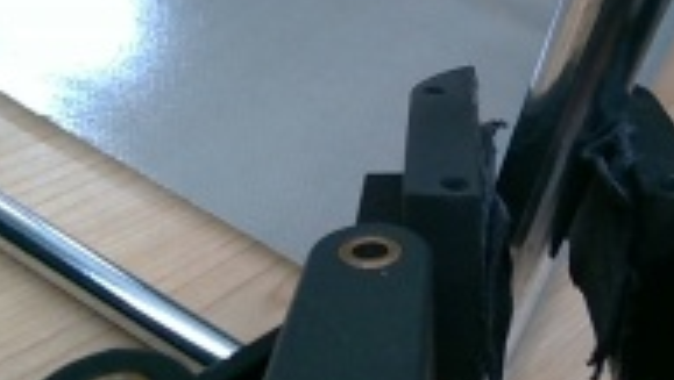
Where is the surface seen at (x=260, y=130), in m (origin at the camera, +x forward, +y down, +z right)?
(0.212, -0.016, -0.020)

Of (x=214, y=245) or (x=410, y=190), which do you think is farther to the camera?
(x=214, y=245)

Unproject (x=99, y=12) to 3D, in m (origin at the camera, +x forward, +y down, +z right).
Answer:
(0.241, -0.055, -0.072)

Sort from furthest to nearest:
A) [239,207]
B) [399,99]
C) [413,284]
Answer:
1. [399,99]
2. [239,207]
3. [413,284]

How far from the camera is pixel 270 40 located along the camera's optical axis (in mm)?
239

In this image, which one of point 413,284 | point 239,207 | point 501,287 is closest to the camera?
point 413,284

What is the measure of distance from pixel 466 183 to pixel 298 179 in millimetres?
123

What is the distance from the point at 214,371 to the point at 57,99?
0.159 m

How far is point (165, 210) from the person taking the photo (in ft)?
0.627

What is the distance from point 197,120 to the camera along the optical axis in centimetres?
21.3

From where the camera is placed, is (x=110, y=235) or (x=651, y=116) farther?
(x=110, y=235)

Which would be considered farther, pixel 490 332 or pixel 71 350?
pixel 71 350

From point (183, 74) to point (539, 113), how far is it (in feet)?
0.513

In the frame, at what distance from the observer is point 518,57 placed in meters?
0.247

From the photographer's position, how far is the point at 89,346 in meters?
0.167

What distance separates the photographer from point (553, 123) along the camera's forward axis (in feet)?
0.277

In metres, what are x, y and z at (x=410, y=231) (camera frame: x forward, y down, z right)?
(0.077, 0.004, 0.008)

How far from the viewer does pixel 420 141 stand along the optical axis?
0.291 ft

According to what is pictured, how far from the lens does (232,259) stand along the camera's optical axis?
0.183 metres

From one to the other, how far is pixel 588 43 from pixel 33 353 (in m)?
0.132

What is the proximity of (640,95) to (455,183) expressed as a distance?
0.103 ft

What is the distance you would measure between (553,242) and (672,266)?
0.020m

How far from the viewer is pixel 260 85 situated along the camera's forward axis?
0.224 metres
